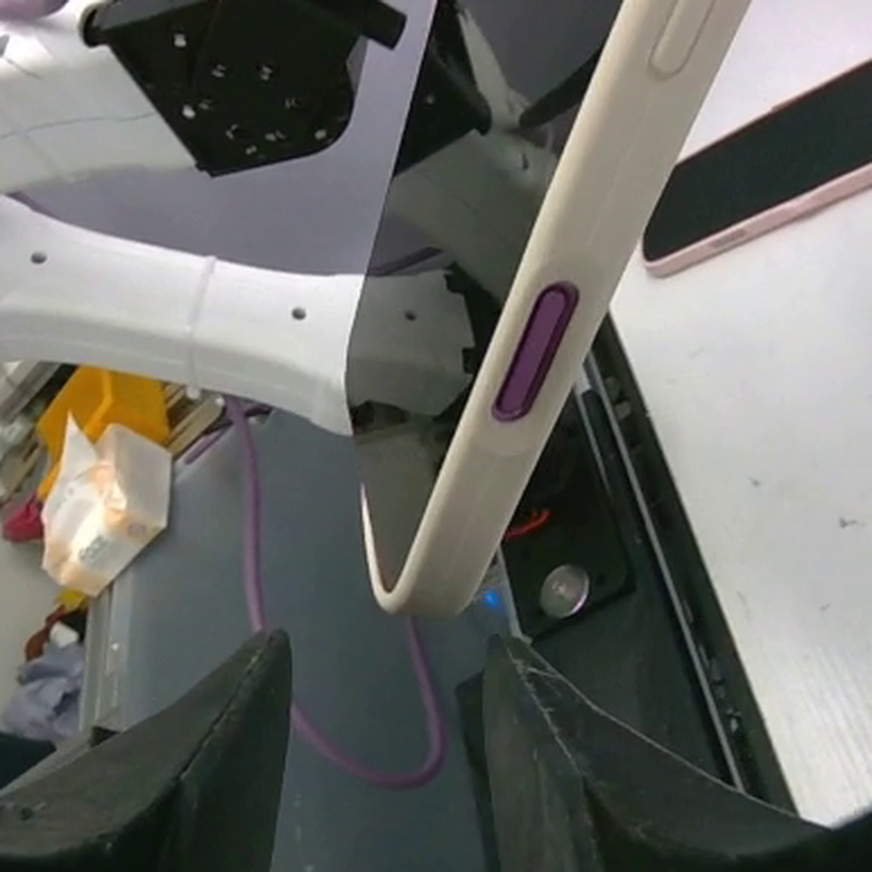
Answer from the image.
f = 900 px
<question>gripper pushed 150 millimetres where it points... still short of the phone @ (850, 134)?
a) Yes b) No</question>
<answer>a</answer>
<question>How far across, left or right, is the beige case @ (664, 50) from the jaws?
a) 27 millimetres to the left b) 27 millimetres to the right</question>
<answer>b</answer>
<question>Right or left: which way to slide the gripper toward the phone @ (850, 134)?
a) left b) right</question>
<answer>b</answer>
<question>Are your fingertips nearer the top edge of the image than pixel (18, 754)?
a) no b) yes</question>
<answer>b</answer>
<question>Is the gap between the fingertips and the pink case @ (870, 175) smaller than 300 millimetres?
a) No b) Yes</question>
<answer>a</answer>
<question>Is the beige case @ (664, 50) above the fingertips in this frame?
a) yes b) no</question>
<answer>a</answer>
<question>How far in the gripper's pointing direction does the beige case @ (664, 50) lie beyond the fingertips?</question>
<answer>6 millimetres</answer>
